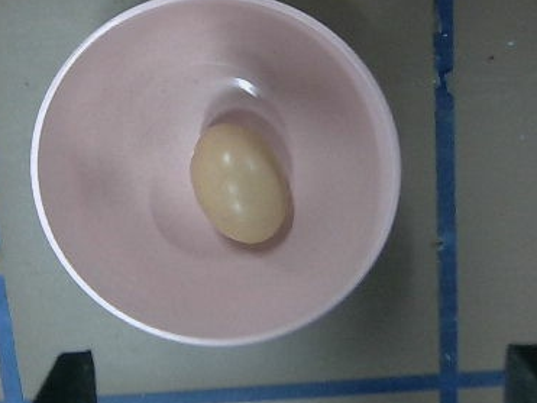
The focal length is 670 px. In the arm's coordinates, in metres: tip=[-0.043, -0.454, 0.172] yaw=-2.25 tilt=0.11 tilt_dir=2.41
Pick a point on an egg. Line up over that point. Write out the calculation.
Egg: at (236, 174)
Going straight down, the gripper lands at: (271, 181)
Offset right in the picture ≈ -0.017 m
Offset up in the picture ≈ 0.003 m
Picture right, in the arm's axes = (cos(yaw), sin(yaw)) = (cos(-2.25), sin(-2.25)) = (-0.628, -0.778)
Picture up, in the arm's axes = (-sin(yaw), cos(yaw)) = (0.778, -0.628)
Move = offset right · picture right + offset up · picture up = -0.017 · (-0.628, -0.778) + 0.003 · (0.778, -0.628) = (0.013, 0.011) m
New position = tip + move = (-0.043, -0.454) + (0.013, 0.011) = (-0.030, -0.443) m
Length of the move = √(0.013² + 0.011²) = 0.017 m
Lined up before moving (within 0.02 m)? 0.017 < 0.02, so yes
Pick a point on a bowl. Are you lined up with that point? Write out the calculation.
Bowl: at (188, 61)
Going straight down, the gripper lands at: (271, 181)
Offset right in the picture ≈ -0.040 m
Offset up in the picture ≈ 0.053 m
Picture right, in the arm's axes = (cos(yaw), sin(yaw)) = (cos(-2.25), sin(-2.25)) = (-0.628, -0.778)
Picture up, in the arm's axes = (-sin(yaw), cos(yaw)) = (0.778, -0.628)
Move = offset right · picture right + offset up · picture up = -0.040 · (-0.628, -0.778) + 0.053 · (0.778, -0.628) = (0.066, -0.002) m
New position = tip + move = (-0.043, -0.454) + (0.066, -0.002) = (0.023, -0.456) m
Length of the move = √(0.066² + (-0.002)²) = 0.066 m
Lined up (within 0.02 m)? 0.066 ≥ 0.02, so no
